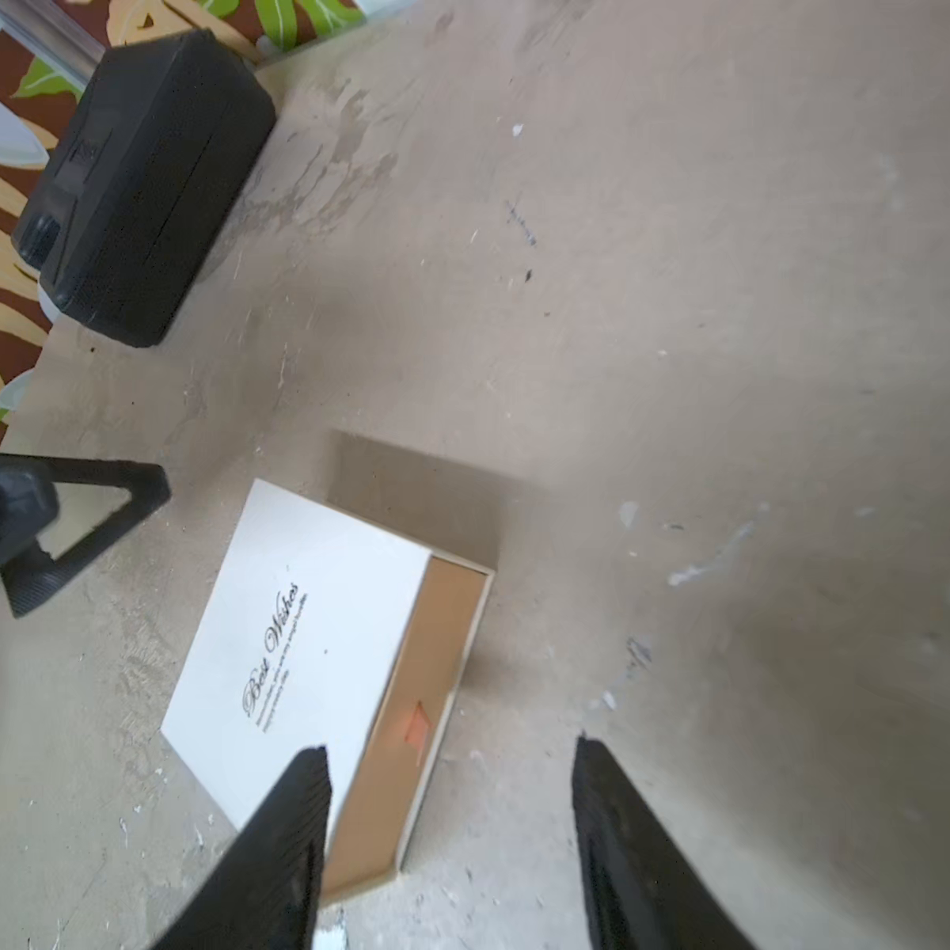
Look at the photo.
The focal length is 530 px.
Sideways and up-down adjustment to point the claw at the black case at pixel column 156, row 153? I need it in inches. 7.1 inches to the left / 4.2 inches up.
Given the gripper's current pointing direction, how far ahead of the fingertips is the black case at pixel column 156, row 153? I need it in inches. 12.2 inches.
